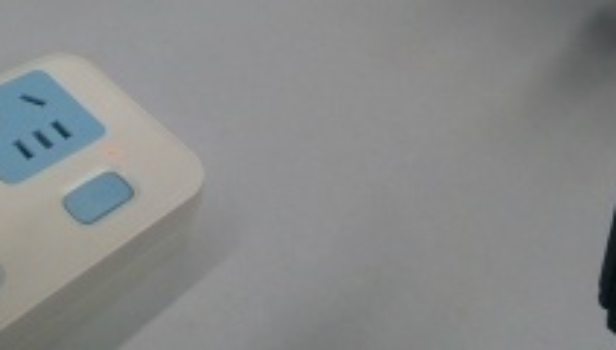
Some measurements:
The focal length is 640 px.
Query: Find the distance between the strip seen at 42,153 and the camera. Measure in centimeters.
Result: 16.9
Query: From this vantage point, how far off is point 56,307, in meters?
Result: 0.153
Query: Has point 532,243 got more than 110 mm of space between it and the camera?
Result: yes
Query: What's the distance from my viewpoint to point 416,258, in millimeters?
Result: 222
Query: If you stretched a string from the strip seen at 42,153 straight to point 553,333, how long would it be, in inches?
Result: 6.7
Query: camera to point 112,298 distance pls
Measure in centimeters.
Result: 17.8
